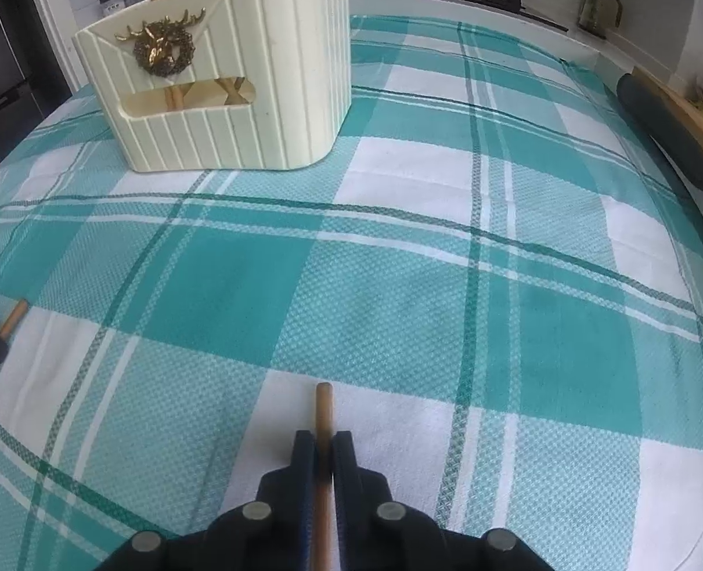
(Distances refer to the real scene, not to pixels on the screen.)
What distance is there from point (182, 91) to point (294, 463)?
20.2 centimetres

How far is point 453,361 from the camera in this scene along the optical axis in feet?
0.457

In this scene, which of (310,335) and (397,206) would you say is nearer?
(310,335)

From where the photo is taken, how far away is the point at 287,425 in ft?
0.405

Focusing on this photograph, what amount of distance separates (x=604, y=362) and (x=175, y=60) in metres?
0.264

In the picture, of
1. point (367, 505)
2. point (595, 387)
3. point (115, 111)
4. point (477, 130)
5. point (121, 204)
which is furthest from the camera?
point (477, 130)

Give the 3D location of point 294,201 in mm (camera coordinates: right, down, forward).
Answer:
(-31, -48, 195)

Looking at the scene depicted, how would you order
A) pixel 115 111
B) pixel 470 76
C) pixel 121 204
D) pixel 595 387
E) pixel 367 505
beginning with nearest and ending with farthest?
pixel 367 505
pixel 595 387
pixel 115 111
pixel 121 204
pixel 470 76

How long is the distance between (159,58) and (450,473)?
0.239m

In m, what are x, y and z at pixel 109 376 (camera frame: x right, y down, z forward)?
(-0.110, 0.037, 0.132)

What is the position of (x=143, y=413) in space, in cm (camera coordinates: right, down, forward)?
(-8.6, 5.1, 12.3)

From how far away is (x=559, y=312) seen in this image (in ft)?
0.507

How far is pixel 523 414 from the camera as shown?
0.126m

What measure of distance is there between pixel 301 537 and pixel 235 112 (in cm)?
19.8

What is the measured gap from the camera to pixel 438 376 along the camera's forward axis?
0.445 ft

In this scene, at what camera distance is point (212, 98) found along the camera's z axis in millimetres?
173

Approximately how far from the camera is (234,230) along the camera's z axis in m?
0.181

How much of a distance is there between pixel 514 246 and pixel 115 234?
0.232 m

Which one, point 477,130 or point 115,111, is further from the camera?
point 477,130

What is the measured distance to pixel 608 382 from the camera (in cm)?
13.3

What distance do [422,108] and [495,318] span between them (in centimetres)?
19.8

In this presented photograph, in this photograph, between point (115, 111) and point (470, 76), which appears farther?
point (470, 76)

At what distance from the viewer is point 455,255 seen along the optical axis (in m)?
0.172
